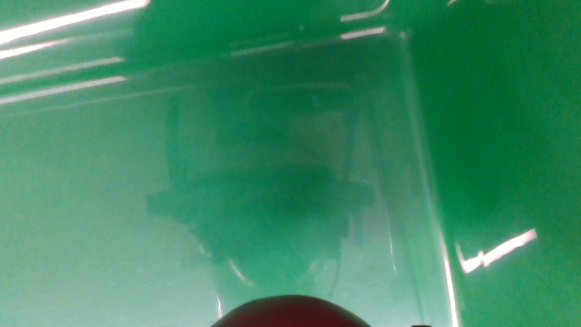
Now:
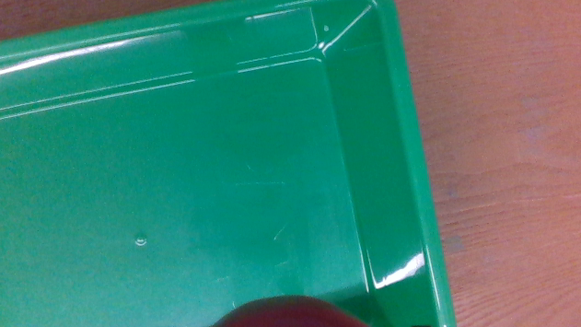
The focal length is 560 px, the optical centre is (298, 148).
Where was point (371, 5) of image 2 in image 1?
out of view
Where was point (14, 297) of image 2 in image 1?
out of view
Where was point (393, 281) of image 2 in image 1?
out of view
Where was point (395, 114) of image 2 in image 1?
out of view
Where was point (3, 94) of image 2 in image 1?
out of view
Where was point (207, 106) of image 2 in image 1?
[162, 130]
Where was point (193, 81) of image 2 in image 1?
[133, 77]
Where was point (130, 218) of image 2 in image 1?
out of view
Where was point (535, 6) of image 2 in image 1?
out of view
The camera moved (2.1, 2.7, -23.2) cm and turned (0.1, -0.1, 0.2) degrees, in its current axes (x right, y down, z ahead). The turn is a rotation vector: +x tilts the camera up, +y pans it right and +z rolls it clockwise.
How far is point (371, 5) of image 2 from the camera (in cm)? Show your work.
Same point in image 1: out of view, so can't triangulate
Depth ~ 32.3 cm
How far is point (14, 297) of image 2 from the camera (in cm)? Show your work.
Same point in image 1: out of view, so can't triangulate
Depth ~ 44.2 cm
